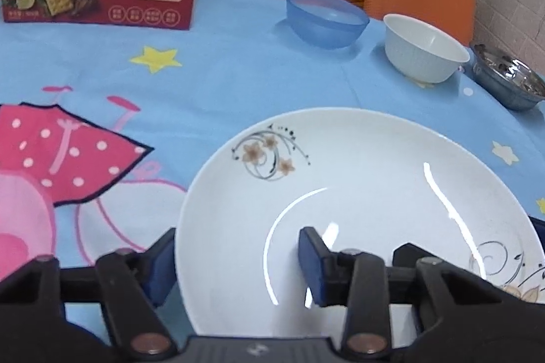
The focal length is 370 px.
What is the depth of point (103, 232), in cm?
17.4
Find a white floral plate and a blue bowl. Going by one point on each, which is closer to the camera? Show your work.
White floral plate: at (376, 182), depth ≈ 19.5 cm
Blue bowl: at (327, 22), depth ≈ 35.9 cm
Depths: 19.5 < 35.9
Closer: white floral plate
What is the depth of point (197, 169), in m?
0.223
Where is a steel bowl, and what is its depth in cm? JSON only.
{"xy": [503, 84], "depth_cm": 38.0}
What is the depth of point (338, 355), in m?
0.059
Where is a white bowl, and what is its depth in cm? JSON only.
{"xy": [421, 50], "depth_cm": 34.9}
